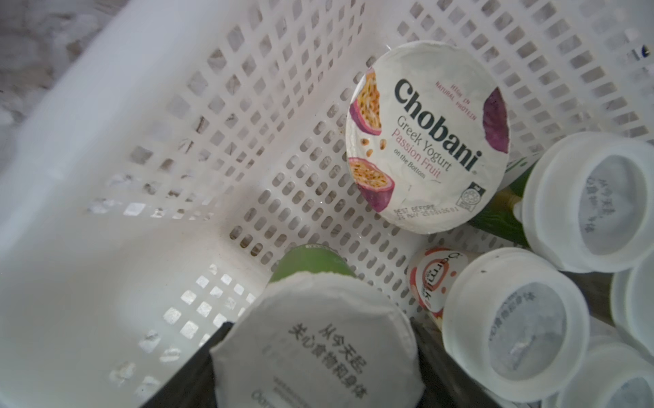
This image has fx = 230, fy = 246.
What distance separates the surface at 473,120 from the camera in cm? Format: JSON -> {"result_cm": 12.2}
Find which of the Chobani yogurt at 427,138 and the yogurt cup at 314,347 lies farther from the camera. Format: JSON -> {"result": "Chobani yogurt"}
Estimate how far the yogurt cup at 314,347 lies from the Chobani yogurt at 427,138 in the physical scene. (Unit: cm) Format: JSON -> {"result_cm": 10.7}
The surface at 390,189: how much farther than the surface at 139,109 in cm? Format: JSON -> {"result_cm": 5.9}
